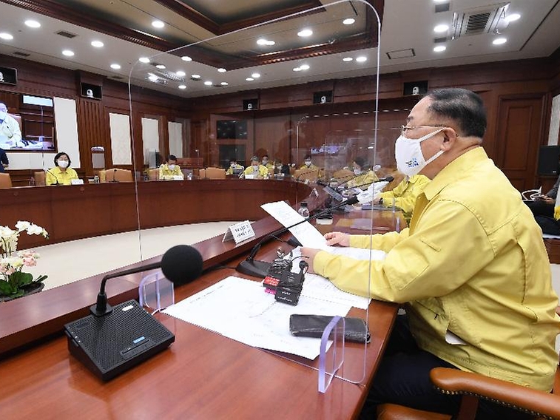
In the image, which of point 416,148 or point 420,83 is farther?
point 420,83

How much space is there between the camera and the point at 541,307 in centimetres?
92

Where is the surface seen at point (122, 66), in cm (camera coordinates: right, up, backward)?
(-308, 281, -639)

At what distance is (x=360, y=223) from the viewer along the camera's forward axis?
213 cm

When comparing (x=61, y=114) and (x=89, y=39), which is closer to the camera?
(x=89, y=39)

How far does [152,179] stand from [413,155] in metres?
4.81

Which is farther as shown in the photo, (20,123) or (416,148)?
(20,123)

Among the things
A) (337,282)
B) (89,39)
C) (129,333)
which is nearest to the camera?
(129,333)

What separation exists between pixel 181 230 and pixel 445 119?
15.8 feet

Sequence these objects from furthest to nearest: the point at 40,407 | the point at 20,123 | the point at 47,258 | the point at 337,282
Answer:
the point at 20,123, the point at 47,258, the point at 337,282, the point at 40,407

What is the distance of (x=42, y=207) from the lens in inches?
167

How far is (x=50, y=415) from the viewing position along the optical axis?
1.77 ft

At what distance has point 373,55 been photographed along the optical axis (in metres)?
1.18

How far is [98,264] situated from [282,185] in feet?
8.69

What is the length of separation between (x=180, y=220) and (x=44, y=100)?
3.86m

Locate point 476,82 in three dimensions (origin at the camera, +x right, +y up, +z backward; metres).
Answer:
(3.82, 2.49, -6.52)

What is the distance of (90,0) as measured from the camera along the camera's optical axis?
4126mm

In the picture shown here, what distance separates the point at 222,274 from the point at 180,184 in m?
4.59

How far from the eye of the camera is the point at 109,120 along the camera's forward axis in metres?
7.46

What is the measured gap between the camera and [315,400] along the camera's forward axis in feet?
1.98

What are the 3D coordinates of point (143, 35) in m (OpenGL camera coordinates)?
(-2.08, 2.67, -4.99)

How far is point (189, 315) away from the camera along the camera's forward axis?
88 centimetres

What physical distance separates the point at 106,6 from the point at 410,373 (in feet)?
17.4
